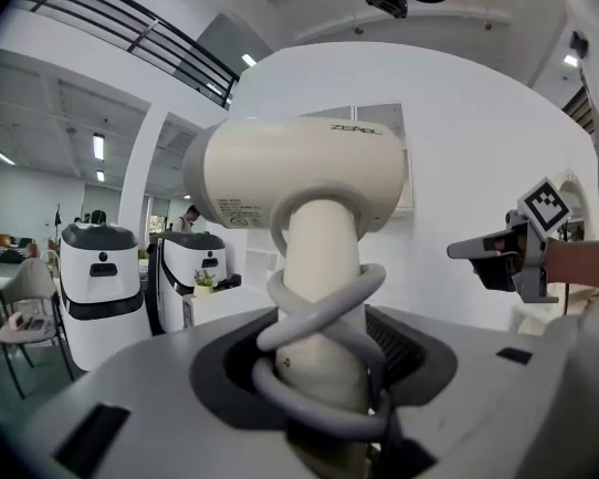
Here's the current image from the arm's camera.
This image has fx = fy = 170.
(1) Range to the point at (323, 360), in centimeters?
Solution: 7.3 centimeters
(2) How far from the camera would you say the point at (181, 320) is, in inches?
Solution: 42.5 inches
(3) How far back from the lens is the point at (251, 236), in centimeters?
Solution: 108.4 centimeters
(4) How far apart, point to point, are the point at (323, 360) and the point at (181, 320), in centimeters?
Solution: 145.4 centimeters
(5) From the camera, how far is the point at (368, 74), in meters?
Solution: 0.932 meters
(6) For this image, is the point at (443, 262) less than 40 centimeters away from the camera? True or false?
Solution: false
